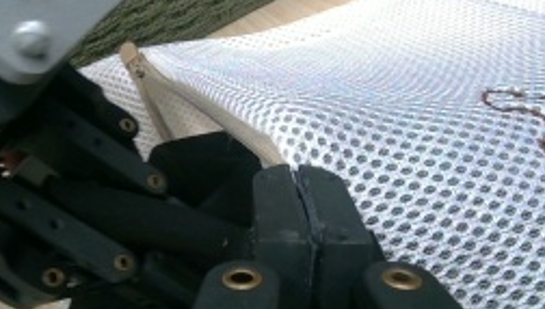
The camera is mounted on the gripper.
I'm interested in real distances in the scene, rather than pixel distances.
[request] Straight-line distance, pixel (x=5, y=89) to pixel (x=18, y=195)? Tell me briefly.
[reply] Looks like 0.035 metres.
[request] What's the camera's distance to pixel (x=299, y=126)? Tell me briefly.
[reply] Roughly 0.158 metres.
[request] Does pixel (x=5, y=89) or pixel (x=489, y=288) sit farther from the camera? Tell me briefly.
[reply] Pixel (x=489, y=288) is the farther one.
[request] Tell me how far into the scene pixel (x=78, y=249) sits, measured from the camera. Tell me briefly.
[reply] Around 0.114 metres.
[request] Work out how far pixel (x=78, y=249) is from pixel (x=489, y=288). Tell me briefly.
[reply] About 0.118 metres apart.
[request] What is the distance between the camera and pixel (x=18, y=195)? Tell me briefly.
[reply] It's 0.098 metres away.
